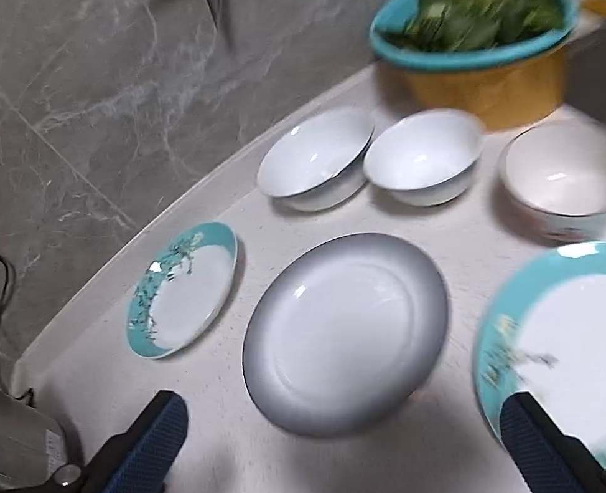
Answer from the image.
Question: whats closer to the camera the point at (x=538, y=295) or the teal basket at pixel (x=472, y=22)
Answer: The point at (x=538, y=295).

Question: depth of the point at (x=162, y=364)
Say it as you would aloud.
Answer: Forty-six centimetres.

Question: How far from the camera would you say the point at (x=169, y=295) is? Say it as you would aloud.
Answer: Fifty-four centimetres.

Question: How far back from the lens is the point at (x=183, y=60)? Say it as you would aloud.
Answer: Forty-five centimetres.

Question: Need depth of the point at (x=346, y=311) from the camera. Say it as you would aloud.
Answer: Thirty-five centimetres.

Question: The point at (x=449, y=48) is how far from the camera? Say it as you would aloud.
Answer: Thirty-three centimetres.

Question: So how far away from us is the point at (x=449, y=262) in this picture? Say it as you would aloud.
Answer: Thirty-two centimetres.

